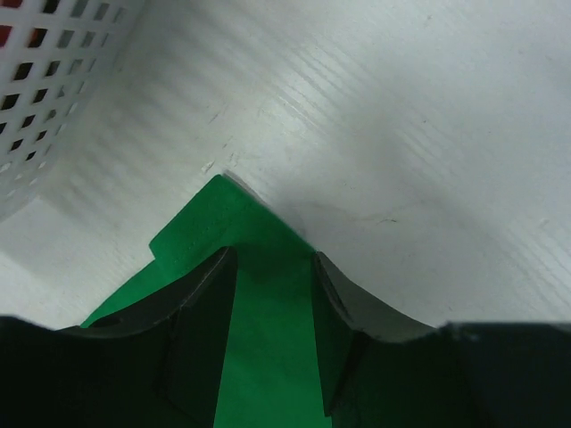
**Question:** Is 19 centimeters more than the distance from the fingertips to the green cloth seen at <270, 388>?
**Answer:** Yes

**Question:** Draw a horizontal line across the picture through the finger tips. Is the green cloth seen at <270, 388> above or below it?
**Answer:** Below

